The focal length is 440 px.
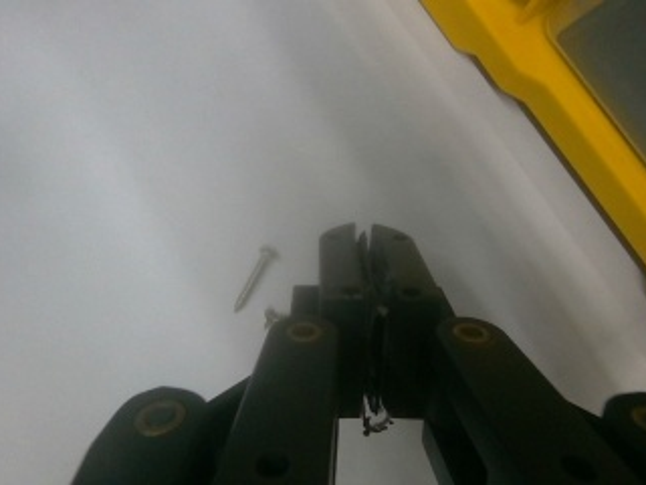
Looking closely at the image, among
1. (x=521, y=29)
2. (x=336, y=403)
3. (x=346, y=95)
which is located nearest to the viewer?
(x=336, y=403)

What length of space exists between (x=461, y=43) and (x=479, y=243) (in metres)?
0.077

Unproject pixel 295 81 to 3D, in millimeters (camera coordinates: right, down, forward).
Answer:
(-11, -63, 171)

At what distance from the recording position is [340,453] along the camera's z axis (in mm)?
153

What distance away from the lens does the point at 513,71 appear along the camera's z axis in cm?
15.4

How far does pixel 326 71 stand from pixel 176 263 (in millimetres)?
93

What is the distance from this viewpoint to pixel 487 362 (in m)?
0.064

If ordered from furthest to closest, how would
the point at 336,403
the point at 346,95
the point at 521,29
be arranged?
the point at 346,95 → the point at 521,29 → the point at 336,403

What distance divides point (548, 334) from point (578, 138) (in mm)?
70

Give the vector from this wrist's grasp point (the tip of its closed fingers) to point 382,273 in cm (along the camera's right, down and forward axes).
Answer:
(0.4, 0.0, -2.8)

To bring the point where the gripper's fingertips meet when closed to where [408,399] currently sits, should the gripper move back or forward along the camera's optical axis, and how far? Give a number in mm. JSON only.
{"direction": "back", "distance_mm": 35}

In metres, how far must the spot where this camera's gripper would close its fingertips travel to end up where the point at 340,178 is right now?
0.062

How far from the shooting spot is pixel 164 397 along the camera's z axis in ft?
0.203

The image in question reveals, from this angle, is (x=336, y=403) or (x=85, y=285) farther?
(x=85, y=285)

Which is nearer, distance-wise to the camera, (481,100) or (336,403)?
(336,403)

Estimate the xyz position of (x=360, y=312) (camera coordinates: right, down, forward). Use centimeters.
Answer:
(0.7, 1.2, 7.8)

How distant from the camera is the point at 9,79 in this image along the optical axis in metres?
0.167

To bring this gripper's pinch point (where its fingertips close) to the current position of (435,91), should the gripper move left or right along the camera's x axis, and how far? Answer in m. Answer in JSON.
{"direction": "right", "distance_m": 0.036}

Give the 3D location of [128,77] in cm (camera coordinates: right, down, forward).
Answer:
(-7.6, -6.4, 16.9)

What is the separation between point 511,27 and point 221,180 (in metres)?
0.116

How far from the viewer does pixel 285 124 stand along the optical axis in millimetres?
169

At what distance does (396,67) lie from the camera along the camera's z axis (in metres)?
0.173

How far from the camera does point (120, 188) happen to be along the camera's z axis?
0.534 ft

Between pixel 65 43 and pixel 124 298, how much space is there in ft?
0.339

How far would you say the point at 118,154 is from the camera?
164 millimetres

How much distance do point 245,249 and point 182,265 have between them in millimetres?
23

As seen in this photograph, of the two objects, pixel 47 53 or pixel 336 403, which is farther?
pixel 47 53
